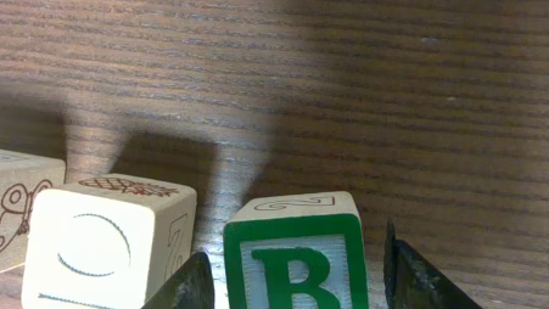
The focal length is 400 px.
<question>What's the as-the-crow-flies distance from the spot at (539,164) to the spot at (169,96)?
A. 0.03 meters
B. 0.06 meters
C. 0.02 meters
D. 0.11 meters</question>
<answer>D</answer>
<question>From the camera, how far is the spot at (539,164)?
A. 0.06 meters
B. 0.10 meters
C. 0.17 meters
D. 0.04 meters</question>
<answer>B</answer>
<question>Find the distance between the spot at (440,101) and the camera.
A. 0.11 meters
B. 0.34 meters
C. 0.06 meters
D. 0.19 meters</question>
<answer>A</answer>
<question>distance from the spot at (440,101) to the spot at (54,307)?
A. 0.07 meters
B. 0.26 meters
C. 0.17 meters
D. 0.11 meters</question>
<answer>D</answer>
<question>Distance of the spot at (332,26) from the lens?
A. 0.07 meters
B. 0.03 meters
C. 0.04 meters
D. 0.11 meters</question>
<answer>D</answer>
